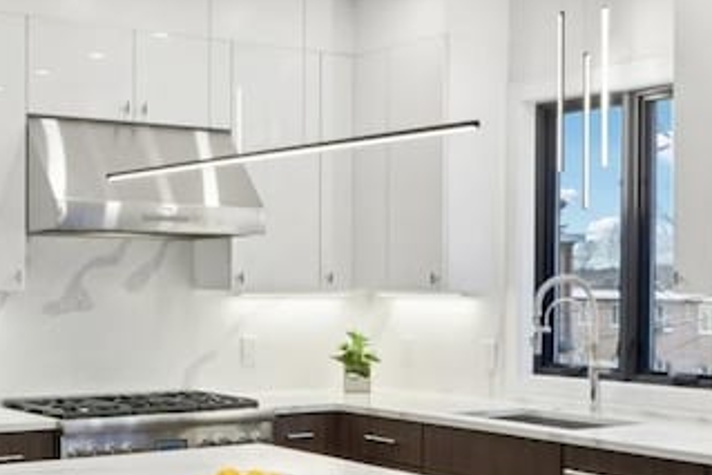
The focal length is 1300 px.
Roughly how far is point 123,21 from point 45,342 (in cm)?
137

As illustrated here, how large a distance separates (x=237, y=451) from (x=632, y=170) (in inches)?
88.0

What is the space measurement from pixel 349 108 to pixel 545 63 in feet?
3.23

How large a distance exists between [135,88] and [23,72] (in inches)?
18.7

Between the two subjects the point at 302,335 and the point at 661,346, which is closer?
the point at 661,346

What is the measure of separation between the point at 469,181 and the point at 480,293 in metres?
0.48

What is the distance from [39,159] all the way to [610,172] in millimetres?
2291

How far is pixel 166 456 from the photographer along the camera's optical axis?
3.70 m

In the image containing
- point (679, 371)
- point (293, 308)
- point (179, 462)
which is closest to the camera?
point (179, 462)

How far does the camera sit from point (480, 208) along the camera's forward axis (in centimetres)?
562

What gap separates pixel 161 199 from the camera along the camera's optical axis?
17.0ft

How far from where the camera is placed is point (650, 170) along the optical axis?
5.20m

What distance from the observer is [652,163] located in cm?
520

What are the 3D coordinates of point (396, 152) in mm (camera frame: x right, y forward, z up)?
(176, 5744, 371)

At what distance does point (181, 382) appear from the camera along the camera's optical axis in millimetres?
5750

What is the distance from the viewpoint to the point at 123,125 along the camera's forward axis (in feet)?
17.5

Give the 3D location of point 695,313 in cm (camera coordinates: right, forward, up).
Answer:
(129, 495, -29)

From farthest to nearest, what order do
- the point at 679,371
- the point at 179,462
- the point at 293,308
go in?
1. the point at 293,308
2. the point at 679,371
3. the point at 179,462

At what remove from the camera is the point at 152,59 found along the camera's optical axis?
545 cm

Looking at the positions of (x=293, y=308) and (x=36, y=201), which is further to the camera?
(x=293, y=308)

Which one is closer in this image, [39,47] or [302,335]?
[39,47]

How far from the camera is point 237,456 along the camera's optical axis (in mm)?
3698

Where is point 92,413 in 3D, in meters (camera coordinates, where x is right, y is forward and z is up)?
(-0.98, 4.82, -0.66)
